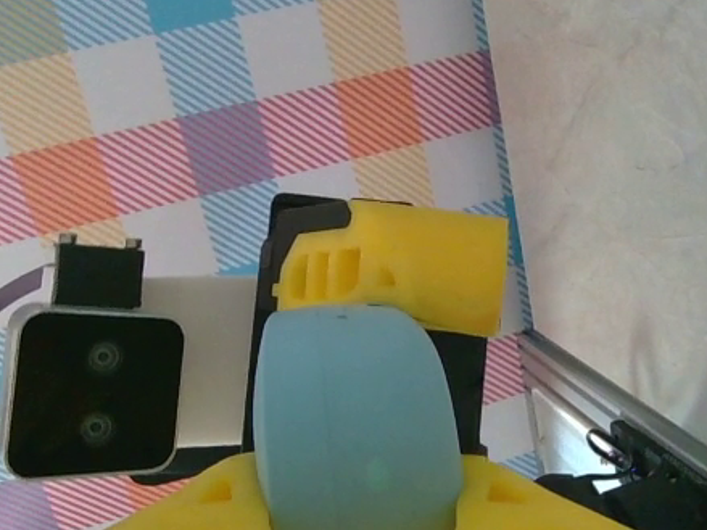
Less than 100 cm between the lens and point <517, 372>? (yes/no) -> Yes
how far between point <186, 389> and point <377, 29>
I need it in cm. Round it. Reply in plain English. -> Measured in 3D, the distance from point <186, 389> to point <377, 29> is 61 cm.
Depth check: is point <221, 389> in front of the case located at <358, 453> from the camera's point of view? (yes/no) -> No
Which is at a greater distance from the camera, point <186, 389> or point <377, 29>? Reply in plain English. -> Looking at point <186, 389> and point <377, 29>, the one further back is point <377, 29>.
